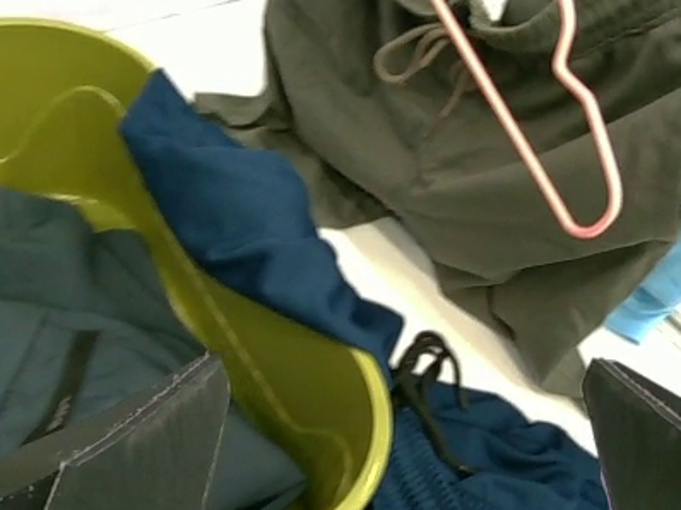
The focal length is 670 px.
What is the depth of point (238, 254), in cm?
35.6
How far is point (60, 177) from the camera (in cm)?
50.5
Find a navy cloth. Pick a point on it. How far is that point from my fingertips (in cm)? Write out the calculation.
Where the fingertips would meet: pixel (409, 380), depth ≈ 14.9 cm
Navy cloth: pixel (231, 201), depth ≈ 36.1 cm
Ahead = object depth − fingertip depth = 36.1 − 14.9 = 21.2 cm
Right of the fingertips ≈ -9.9 cm
Down from the fingertips ≈ -6.9 cm
Total distance = √(ahead² + right² + down²) = √(21.2² + (-9.9)² + (-6.9)²) = 24.4 cm
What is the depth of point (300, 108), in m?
0.62
